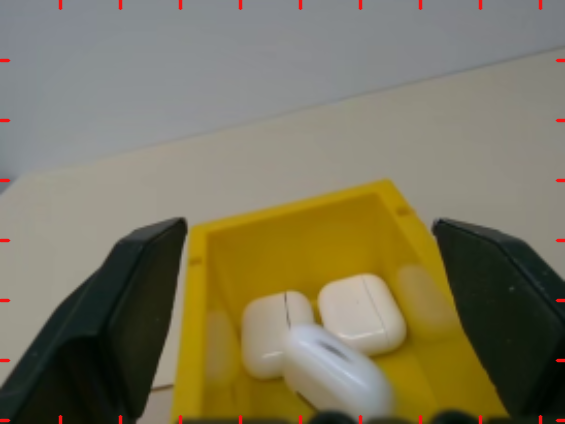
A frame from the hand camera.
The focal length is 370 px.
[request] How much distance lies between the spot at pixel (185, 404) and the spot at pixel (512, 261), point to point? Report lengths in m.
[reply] 0.12 m
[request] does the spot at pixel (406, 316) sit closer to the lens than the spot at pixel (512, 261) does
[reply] No
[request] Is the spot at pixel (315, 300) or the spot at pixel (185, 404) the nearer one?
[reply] The spot at pixel (185, 404)
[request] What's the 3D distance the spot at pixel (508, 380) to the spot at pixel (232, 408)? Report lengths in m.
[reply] 0.12 m
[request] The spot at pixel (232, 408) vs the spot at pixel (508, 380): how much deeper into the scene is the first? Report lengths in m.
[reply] 0.09 m
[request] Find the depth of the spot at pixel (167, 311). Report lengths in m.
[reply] 0.08 m
